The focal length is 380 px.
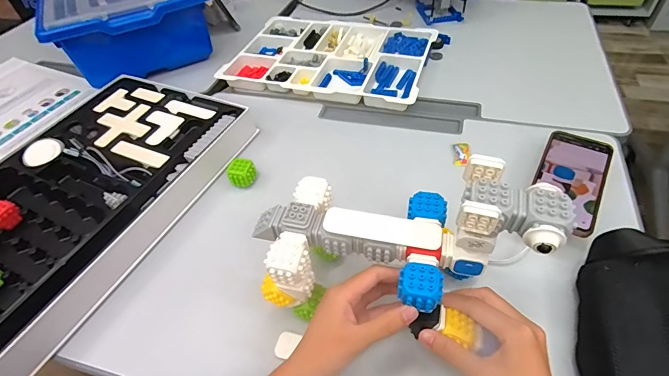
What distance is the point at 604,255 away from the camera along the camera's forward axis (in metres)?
0.400

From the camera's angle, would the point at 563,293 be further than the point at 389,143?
No

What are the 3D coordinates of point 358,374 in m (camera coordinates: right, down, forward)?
(0.025, 0.189, 0.381)

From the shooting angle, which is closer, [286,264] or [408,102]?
[286,264]

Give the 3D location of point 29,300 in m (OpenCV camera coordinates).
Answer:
(-0.334, 0.124, 0.420)

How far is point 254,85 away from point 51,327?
1.596 ft

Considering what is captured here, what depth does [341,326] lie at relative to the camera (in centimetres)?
32.5

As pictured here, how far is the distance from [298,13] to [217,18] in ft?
0.669

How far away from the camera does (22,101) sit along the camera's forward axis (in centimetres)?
75.7

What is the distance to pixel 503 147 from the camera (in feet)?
1.885

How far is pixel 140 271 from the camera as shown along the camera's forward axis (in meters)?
0.489

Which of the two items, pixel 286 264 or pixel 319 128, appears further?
pixel 319 128

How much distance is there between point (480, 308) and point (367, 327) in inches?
4.04

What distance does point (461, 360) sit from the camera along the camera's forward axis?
31.0 centimetres

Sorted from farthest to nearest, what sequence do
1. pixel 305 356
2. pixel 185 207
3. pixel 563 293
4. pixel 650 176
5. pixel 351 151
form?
pixel 650 176 → pixel 351 151 → pixel 185 207 → pixel 563 293 → pixel 305 356

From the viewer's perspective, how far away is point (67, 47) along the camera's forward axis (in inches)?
26.64

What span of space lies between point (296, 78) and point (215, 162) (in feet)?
0.783

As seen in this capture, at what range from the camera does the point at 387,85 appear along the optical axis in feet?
2.282

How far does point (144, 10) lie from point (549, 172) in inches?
28.24

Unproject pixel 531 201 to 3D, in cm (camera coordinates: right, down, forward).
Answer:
(14.3, 1.0, 27.1)

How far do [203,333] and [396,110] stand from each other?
1.497 feet

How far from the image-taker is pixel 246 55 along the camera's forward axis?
0.771m

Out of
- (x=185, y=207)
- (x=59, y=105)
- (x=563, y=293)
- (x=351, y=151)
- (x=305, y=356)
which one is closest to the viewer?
(x=305, y=356)
